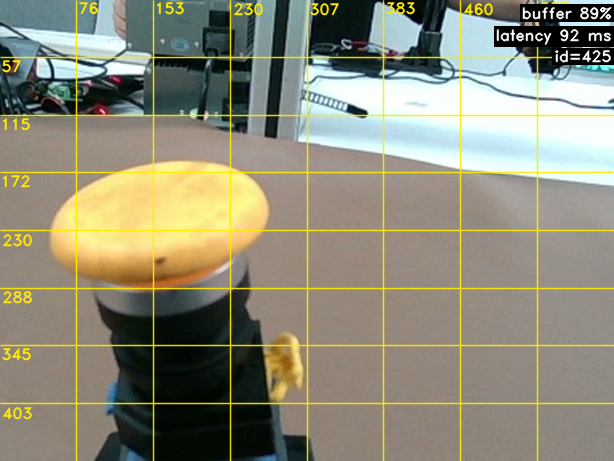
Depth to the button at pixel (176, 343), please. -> 104 millimetres.
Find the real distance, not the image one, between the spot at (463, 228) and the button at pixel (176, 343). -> 331 millimetres.
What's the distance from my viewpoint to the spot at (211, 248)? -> 97 millimetres.
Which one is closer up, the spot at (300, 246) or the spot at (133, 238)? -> The spot at (133, 238).
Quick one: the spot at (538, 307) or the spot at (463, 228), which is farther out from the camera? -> The spot at (463, 228).
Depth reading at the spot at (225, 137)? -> 481 millimetres.
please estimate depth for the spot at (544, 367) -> 272 millimetres.
